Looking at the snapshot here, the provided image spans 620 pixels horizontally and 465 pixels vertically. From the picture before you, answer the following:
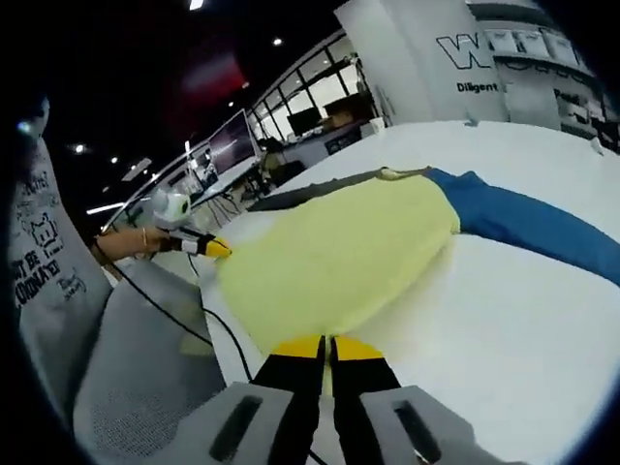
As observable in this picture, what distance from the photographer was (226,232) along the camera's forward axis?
0.611m

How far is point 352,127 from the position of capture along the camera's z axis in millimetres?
2195

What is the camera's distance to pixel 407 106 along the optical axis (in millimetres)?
2006

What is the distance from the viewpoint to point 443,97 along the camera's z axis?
5.557 ft

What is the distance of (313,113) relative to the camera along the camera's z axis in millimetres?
2723

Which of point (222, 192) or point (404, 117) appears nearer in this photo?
point (222, 192)

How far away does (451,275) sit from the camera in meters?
0.178

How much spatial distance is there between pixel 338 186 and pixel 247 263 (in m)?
0.283

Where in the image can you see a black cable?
(169, 315)

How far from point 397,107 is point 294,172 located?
5.507 ft

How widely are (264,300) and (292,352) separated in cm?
18.1

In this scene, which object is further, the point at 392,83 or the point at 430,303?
the point at 392,83

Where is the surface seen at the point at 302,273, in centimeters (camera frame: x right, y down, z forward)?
(-2.3, 4.2, 26.5)

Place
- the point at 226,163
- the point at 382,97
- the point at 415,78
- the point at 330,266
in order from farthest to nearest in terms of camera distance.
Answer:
the point at 382,97
the point at 415,78
the point at 226,163
the point at 330,266

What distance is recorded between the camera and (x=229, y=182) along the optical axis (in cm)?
68.6

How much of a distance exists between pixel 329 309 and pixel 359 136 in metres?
2.596

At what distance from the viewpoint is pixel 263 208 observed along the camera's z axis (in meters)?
0.616

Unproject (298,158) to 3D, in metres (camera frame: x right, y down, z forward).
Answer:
(-0.298, -1.152, 2.651)
